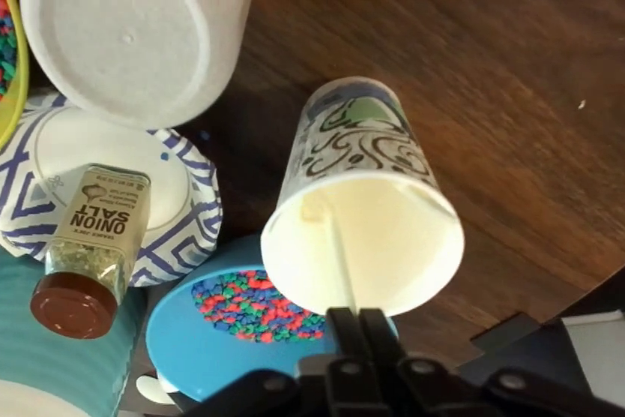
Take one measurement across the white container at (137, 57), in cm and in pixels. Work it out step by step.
Actual size ≈ 7.3 cm
Edges: (40, 64), (234, 64)
Size in the image = 234 - 40 = 194 px
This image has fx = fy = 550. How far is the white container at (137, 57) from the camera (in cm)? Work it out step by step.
Distance = focal length × actual size / size in the image = 550 × 7.3 / 194 = 20.7 cm
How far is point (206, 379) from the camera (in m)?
0.444
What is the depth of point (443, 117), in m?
0.325
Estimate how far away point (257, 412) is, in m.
0.109
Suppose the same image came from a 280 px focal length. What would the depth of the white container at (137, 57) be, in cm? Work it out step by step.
Distance = focal length × actual size / size in the image = 280 × 7.3 / 194 = 10.5 cm
